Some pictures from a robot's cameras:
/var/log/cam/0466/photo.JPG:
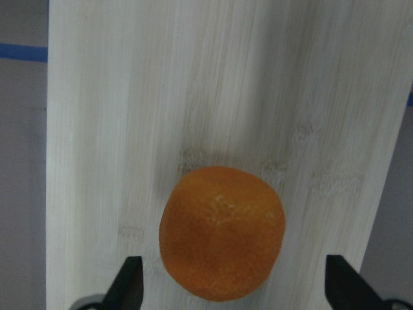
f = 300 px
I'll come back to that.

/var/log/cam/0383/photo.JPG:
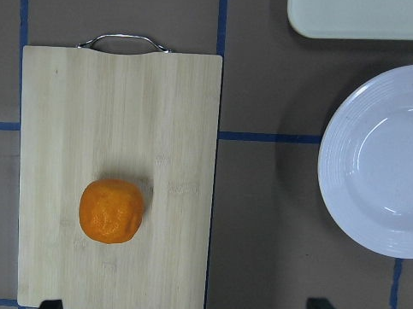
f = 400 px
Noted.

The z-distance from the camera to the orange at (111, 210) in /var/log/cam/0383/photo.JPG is 17.1 inches.
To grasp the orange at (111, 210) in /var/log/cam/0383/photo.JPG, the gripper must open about 3.0 inches.
